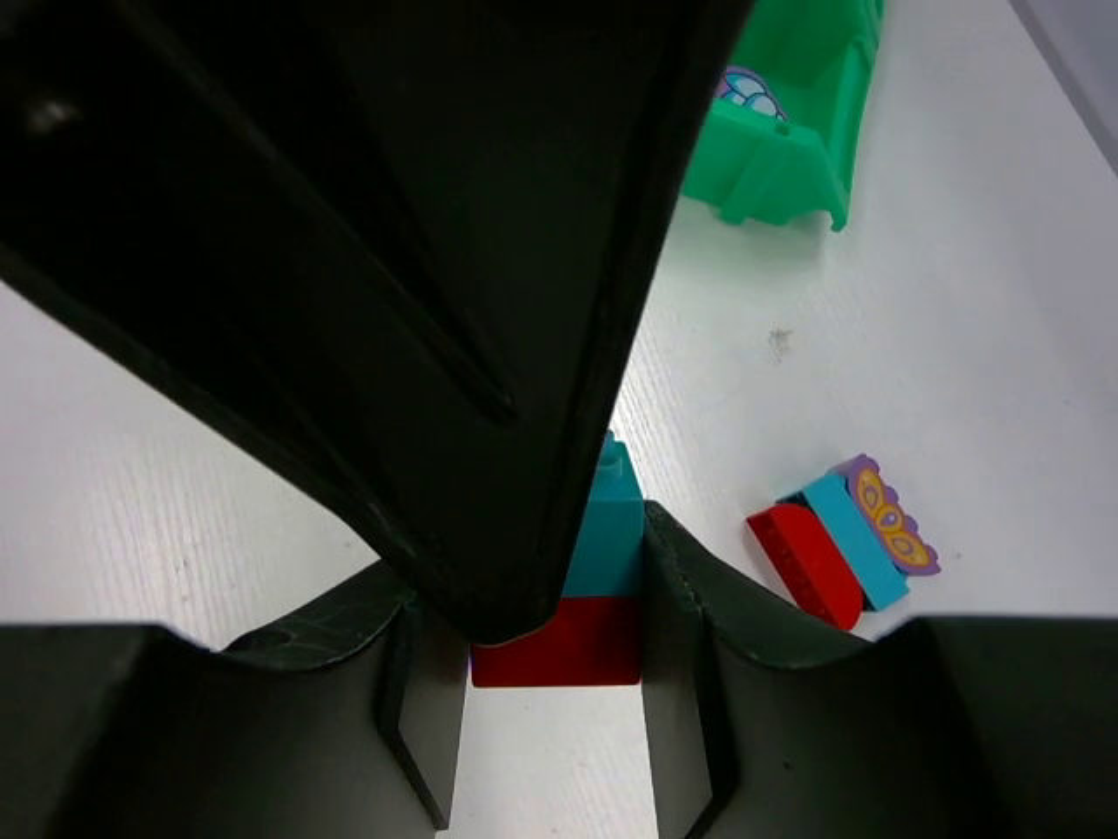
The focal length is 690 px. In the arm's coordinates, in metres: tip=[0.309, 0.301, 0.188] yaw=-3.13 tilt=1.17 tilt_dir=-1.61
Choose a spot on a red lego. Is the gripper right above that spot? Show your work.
Red lego: pixel (587, 647)
Going straight down, the gripper lands at: (553, 513)
Error right in the image ≈ 0.005 m
Error up in the image ≈ -0.028 m
Image right, in the arm's axes = (cos(yaw), sin(yaw)) = (cos(-3.13), sin(-3.13)) = (-1.000, -0.012)
Image up, in the arm's axes = (-sin(yaw), cos(yaw)) = (0.012, -1.000)
Move = error right * image right + error up * image up = 0.005 * (-1.000, -0.012) + (-0.028) * (0.012, -1.000) = (-0.005, 0.028) m
New position = tip + move = (0.309, 0.301) + (-0.005, 0.028) = (0.304, 0.329) m
Distance to move = sqrt((-0.005)^2 + 0.028^2) = 0.028 m
Lined up (within 0.02 m)? 0.028 >= 0.02, so no
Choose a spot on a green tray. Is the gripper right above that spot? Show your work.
Green tray: pixel (762, 166)
Going straight down, the gripper lands at: (553, 513)
Error right in the image ≈ 0.117 m
Error up in the image ≈ 0.193 m
Image right, in the arm's axes = (cos(yaw), sin(yaw)) = (cos(-3.13), sin(-3.13)) = (-1.000, -0.012)
Image up, in the arm's axes = (-sin(yaw), cos(yaw)) = (0.012, -1.000)
Move = error right * image right + error up * image up = 0.117 * (-1.000, -0.012) + 0.193 * (0.012, -1.000) = (-0.115, -0.194) m
New position = tip + move = (0.309, 0.301) + (-0.115, -0.194) = (0.194, 0.107) m
Distance to move = sqrt((-0.115)^2 + (-0.194)^2) = 0.226 m
Lined up (within 0.02 m)? 0.226 >= 0.02, so no
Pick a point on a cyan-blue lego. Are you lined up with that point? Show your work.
Cyan-blue lego: pixel (883, 584)
Going straight down, the gripper lands at: (553, 513)
Error right in the image ≈ 0.164 m
Error up in the image ≈ -0.004 m
Image right, in the arm's axes = (cos(yaw), sin(yaw)) = (cos(-3.13), sin(-3.13)) = (-1.000, -0.012)
Image up, in the arm's axes = (-sin(yaw), cos(yaw)) = (0.012, -1.000)
Move = error right * image right + error up * image up = 0.164 * (-1.000, -0.012) + (-0.004) * (0.012, -1.000) = (-0.164, 0.002) m
New position = tip + move = (0.309, 0.301) + (-0.164, 0.002) = (0.145, 0.303) m
Distance to move = sqrt((-0.164)^2 + 0.002^2) = 0.164 m
Lined up (within 0.02 m)? 0.164 >= 0.02, so no
